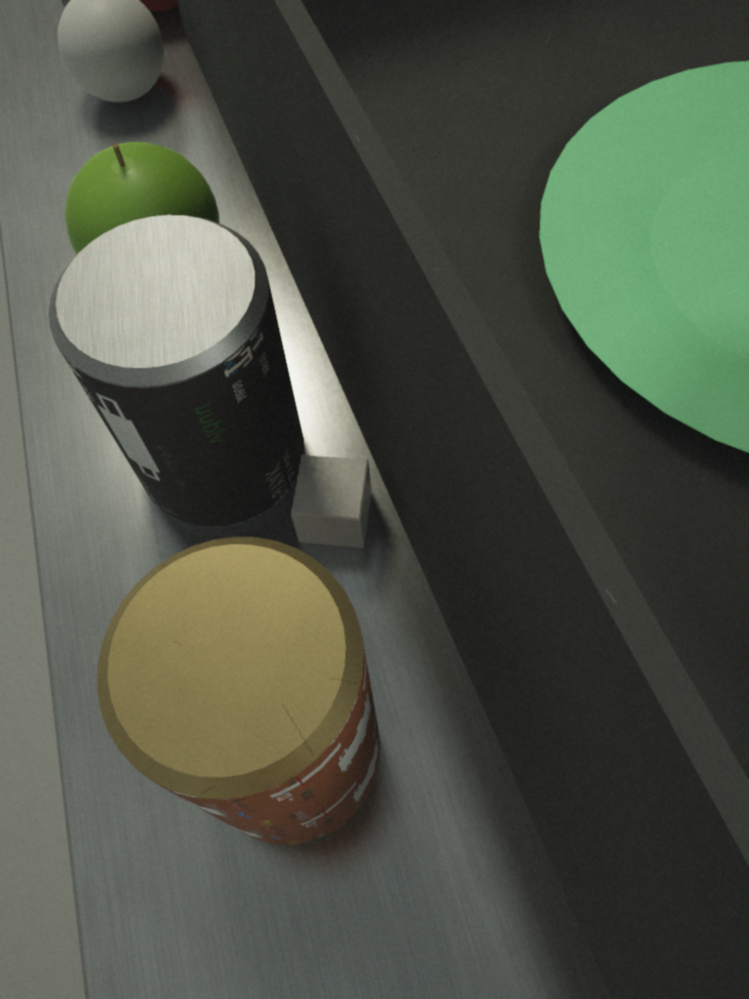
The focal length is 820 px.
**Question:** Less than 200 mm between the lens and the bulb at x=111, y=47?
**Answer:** No

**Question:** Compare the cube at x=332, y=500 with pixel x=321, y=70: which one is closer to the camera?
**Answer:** Looks like pixel x=321, y=70.

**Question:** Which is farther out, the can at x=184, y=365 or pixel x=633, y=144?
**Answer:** Pixel x=633, y=144 is more distant.

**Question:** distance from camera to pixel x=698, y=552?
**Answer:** 333 mm.

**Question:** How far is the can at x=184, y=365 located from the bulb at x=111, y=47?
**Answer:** My estimate is 286 mm.

